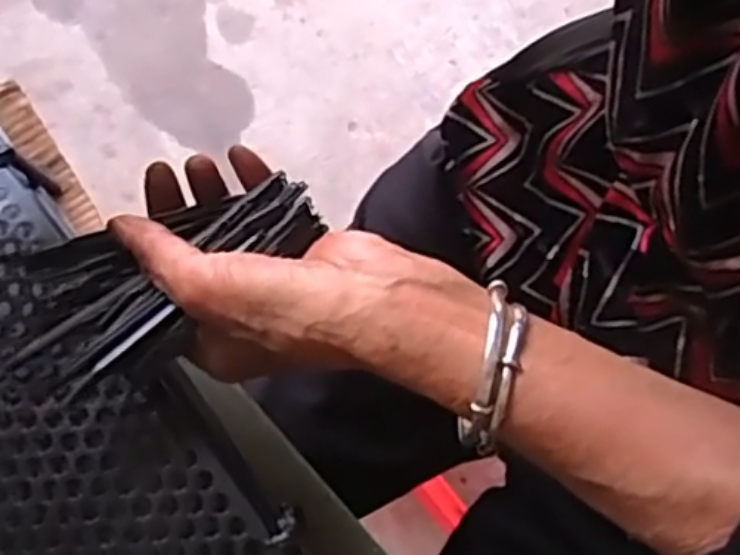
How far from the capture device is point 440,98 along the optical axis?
3.932 ft

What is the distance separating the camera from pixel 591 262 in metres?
0.412

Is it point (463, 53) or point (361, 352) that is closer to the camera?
point (361, 352)

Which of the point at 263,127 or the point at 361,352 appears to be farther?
the point at 263,127

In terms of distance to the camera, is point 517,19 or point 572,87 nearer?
point 572,87

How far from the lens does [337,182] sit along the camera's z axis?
3.813 ft

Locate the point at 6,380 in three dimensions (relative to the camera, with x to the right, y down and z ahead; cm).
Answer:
(-15.4, 4.4, 36.8)

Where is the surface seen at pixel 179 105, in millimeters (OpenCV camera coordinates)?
(-263, -237, 1193)

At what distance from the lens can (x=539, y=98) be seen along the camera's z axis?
1.530 ft

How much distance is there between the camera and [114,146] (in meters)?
1.161

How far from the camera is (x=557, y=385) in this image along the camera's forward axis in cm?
32.1

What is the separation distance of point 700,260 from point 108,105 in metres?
1.020

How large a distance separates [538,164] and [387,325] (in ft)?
0.601

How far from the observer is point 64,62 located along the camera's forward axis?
119.9 centimetres

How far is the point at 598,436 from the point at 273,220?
0.162 m

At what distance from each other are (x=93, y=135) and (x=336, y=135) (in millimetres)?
337

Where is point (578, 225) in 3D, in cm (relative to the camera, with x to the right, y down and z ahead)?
(10.3, -2.6, 42.9)

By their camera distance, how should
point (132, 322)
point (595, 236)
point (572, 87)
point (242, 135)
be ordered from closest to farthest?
point (132, 322) → point (595, 236) → point (572, 87) → point (242, 135)

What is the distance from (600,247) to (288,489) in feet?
0.652

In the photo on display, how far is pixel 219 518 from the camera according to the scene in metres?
0.370

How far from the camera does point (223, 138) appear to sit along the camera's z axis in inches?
46.89

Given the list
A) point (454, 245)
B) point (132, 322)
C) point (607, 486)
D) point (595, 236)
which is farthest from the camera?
point (454, 245)

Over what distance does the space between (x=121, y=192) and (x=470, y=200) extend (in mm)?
766
